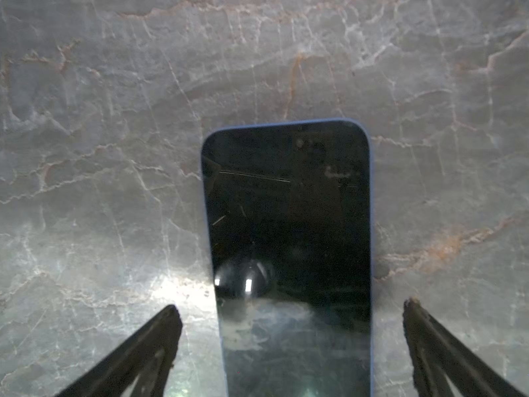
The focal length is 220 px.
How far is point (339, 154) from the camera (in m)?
0.089
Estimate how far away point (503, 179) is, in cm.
9.6
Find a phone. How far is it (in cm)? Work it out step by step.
Position in the image: (287, 213)
Opposite edges: (211, 267), (371, 256)
Size in the image = √((371 - 211)² + (267 - 256)²) = 160 px
Real size ≈ 7.1 cm
Depth = focal length · real size / size in the image = 220 · 7.1 / 160 = 9.8 cm
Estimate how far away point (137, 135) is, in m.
0.106
